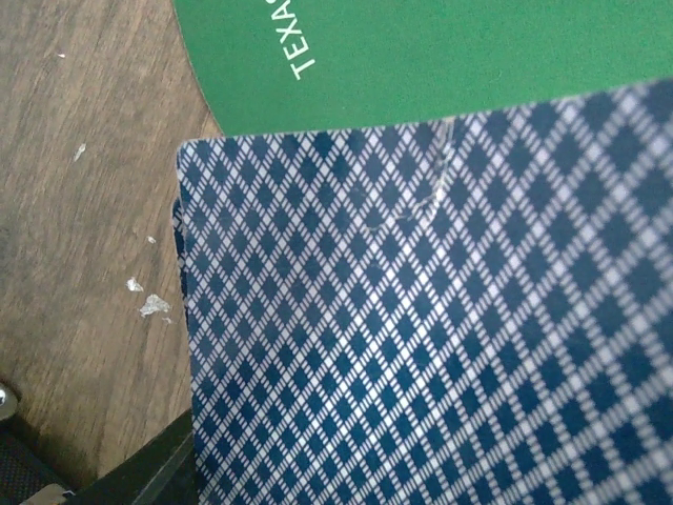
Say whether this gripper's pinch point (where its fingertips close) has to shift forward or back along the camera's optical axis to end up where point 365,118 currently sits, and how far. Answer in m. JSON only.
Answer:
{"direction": "forward", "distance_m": 0.082}

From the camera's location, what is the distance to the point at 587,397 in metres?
0.04

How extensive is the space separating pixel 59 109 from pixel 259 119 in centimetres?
10.9

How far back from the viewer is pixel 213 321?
0.06 metres

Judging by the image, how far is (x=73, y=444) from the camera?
216 mm

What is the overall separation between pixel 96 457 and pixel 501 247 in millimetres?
247

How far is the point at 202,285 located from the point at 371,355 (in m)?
0.03

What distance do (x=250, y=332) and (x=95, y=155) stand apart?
0.19 m

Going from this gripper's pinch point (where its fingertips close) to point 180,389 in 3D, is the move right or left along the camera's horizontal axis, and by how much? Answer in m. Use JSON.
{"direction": "left", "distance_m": 0.080}

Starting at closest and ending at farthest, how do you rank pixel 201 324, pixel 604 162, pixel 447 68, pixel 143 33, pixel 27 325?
pixel 604 162 → pixel 201 324 → pixel 447 68 → pixel 143 33 → pixel 27 325

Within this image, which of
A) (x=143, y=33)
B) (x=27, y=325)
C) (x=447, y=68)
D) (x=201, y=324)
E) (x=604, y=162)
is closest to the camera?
(x=604, y=162)

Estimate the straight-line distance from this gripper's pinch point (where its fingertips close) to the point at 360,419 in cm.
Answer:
4.1

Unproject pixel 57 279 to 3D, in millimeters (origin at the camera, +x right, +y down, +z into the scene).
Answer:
(-148, 12, 213)

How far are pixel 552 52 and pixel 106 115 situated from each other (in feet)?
0.67

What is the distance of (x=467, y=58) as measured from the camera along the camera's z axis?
0.554ft

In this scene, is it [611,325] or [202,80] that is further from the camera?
[202,80]

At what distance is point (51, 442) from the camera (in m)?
0.22

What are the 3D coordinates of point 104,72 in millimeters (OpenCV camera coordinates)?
(-117, -91, 201)

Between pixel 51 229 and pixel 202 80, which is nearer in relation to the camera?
pixel 202 80

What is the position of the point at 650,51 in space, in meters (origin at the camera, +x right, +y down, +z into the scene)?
(0.119, -0.079, 0.157)

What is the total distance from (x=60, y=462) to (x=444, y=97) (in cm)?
26.6

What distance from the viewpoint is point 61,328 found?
21.4 centimetres

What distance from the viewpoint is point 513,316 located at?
1.84 inches

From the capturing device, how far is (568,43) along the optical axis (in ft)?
0.53

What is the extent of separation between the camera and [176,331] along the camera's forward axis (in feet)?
0.66

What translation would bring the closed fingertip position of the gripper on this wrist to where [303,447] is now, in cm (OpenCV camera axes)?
(-0.6, -0.7, -3.6)

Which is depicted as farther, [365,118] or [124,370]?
[124,370]
